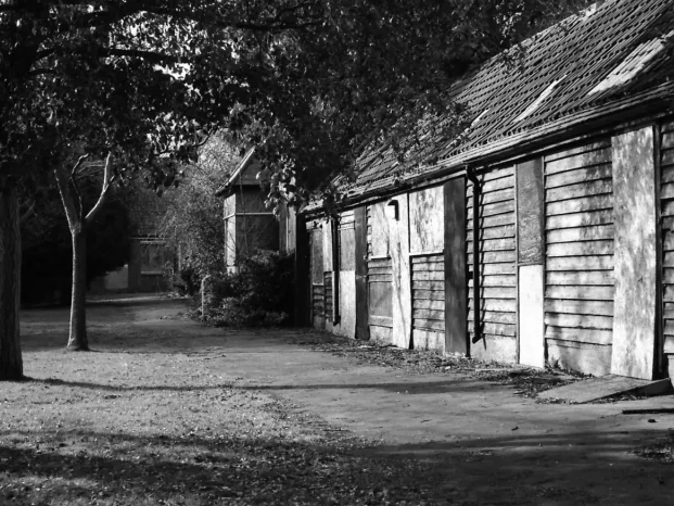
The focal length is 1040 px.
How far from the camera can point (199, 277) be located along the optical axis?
43.8 m

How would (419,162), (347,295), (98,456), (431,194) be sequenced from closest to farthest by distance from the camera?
(98,456) → (419,162) → (431,194) → (347,295)

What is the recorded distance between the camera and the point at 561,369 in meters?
14.8

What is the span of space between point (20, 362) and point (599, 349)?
29.1 feet

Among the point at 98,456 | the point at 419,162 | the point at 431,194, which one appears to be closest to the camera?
the point at 98,456

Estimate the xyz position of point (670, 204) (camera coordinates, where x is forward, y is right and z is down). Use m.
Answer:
(11.92, 3.78, -0.55)

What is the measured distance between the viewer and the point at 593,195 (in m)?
13.7

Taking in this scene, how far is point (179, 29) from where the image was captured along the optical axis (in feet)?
39.9

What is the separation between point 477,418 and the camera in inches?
448

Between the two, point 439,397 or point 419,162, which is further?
point 419,162

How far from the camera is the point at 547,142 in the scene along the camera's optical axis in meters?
14.6

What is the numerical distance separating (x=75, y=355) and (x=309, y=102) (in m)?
11.7

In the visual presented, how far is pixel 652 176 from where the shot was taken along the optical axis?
1217 cm

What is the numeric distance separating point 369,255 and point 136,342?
6.37 meters

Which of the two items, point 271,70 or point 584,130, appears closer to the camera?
point 271,70

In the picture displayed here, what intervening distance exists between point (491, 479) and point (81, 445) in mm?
4047

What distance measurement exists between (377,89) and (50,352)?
13.2 metres

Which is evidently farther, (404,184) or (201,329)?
(201,329)

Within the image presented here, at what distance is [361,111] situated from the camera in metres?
11.7

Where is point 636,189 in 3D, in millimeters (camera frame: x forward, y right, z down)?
(12530, 3575, -759)

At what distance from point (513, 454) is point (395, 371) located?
7.80 meters

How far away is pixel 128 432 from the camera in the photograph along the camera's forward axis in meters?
10.7

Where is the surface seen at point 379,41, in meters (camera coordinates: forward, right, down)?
(10.95, 0.44, -2.22)
